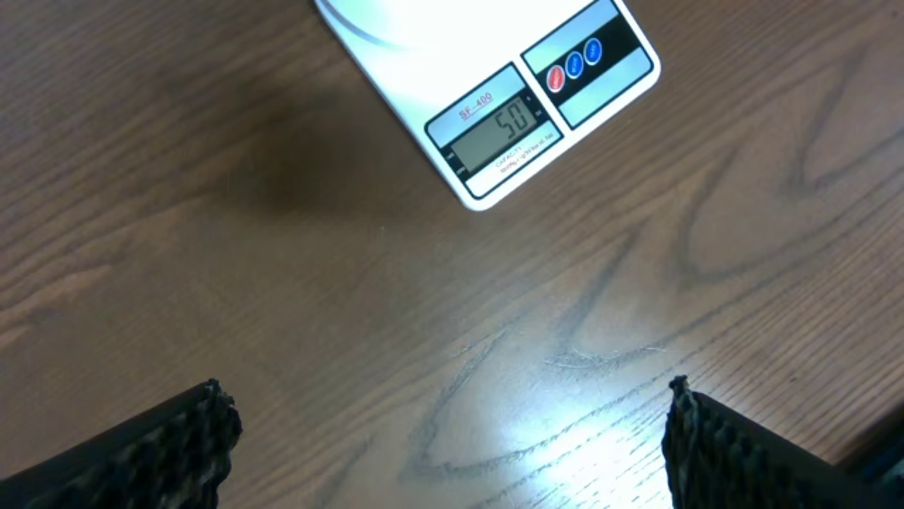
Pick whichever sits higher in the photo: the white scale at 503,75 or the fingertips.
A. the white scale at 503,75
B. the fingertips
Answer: A
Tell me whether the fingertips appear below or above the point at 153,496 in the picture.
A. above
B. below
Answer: A
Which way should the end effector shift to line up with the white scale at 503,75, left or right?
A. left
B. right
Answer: B
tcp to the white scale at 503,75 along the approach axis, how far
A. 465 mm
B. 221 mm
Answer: B
